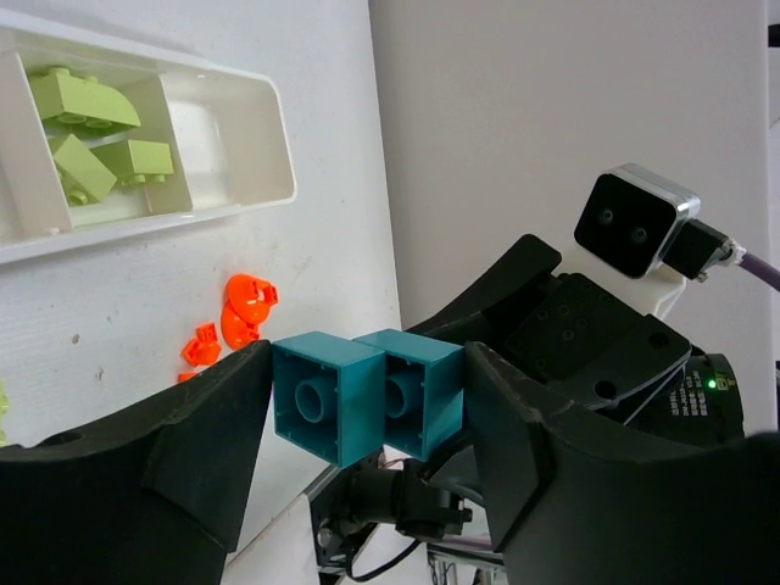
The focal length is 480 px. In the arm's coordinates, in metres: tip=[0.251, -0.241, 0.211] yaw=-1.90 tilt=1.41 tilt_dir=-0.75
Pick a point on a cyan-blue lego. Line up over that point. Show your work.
Cyan-blue lego: at (383, 386)
Going straight down, the gripper lands at: (373, 351)
Offset right in the picture ~ -0.003 m
Offset up in the picture ~ -0.010 m
Picture right, in the arm's axes = (cos(yaw), sin(yaw)) = (cos(-1.90), sin(-1.90)) = (-0.323, -0.946)
Picture up, in the arm's axes = (-sin(yaw), cos(yaw)) = (0.946, -0.323)
Move = offset right * picture right + offset up * picture up = -0.003 * (-0.323, -0.946) + (-0.010) * (0.946, -0.323) = (-0.008, 0.006) m
New position = tip + move = (0.251, -0.241) + (-0.008, 0.006) = (0.243, -0.235) m
Distance to move = sqrt((-0.008)**2 + 0.006**2) = 0.010 m
Lined up before the move (within 0.02 m)? 0.010 < 0.02, so yes
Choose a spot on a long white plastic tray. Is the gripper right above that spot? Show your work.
Long white plastic tray: at (217, 115)
Going straight down, the gripper lands at: (373, 351)
Offset right in the picture ~ 0.133 m, ignoring height (the point only appears left of the landing spot because of the viewpoint)
Offset up in the picture ~ 0.221 m
Picture right, in the arm's axes = (cos(yaw), sin(yaw)) = (cos(-1.90), sin(-1.90)) = (-0.323, -0.946)
Picture up, in the arm's axes = (-sin(yaw), cos(yaw)) = (0.946, -0.323)
Move = offset right * picture right + offset up * picture up = 0.133 * (-0.323, -0.946) + 0.221 * (0.946, -0.323) = (0.166, -0.197) m
New position = tip + move = (0.251, -0.241) + (0.166, -0.197) = (0.417, -0.438) m
Distance to move = sqrt(0.166**2 + (-0.197)**2) = 0.258 m
Lined up (within 0.02 m)? 0.258 >= 0.02, so no
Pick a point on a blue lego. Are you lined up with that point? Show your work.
Blue lego: at (329, 378)
Going straight down, the gripper lands at: (373, 351)
Offset right in the picture ~ -0.015 m
Offset up in the picture ~ -0.009 m
Picture right, in the arm's axes = (cos(yaw), sin(yaw)) = (cos(-1.90), sin(-1.90)) = (-0.323, -0.946)
Picture up, in the arm's axes = (-sin(yaw), cos(yaw)) = (0.946, -0.323)
Move = offset right * picture right + offset up * picture up = -0.015 * (-0.323, -0.946) + (-0.009) * (0.946, -0.323) = (-0.004, 0.017) m
New position = tip + move = (0.251, -0.241) + (-0.004, 0.017) = (0.247, -0.224) m
Distance to move = sqrt((-0.004)**2 + 0.017**2) = 0.017 m
Lined up (within 0.02 m)? 0.017 < 0.02, so yes
